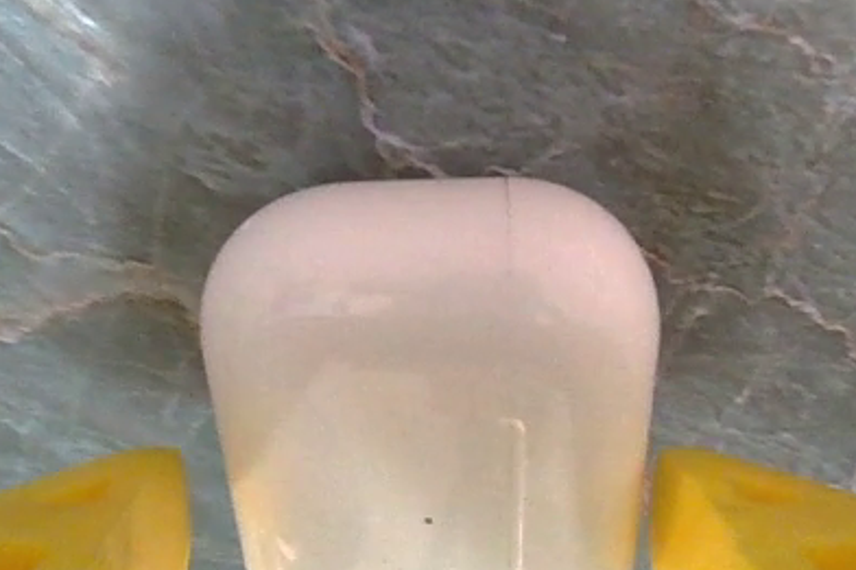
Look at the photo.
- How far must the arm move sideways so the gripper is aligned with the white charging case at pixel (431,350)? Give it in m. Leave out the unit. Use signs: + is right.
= 0.001
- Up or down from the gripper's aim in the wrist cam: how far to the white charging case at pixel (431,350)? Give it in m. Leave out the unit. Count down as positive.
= -0.025
